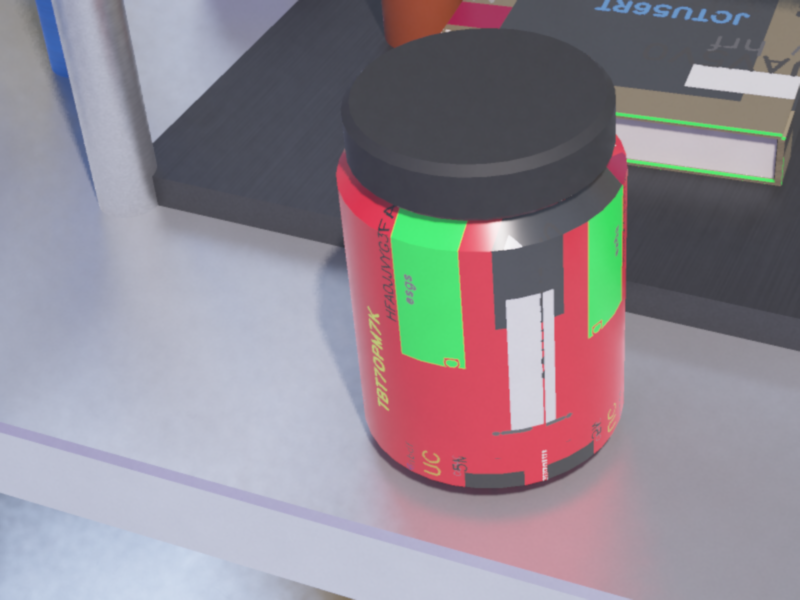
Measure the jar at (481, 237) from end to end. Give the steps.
Real size ~ 11.3 cm
Endpoints: (481, 28), (481, 487)
Size in the image = 487 - 28 = 459 px
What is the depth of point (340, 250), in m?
0.496
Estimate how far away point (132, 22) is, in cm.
62.0
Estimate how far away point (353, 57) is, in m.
0.564
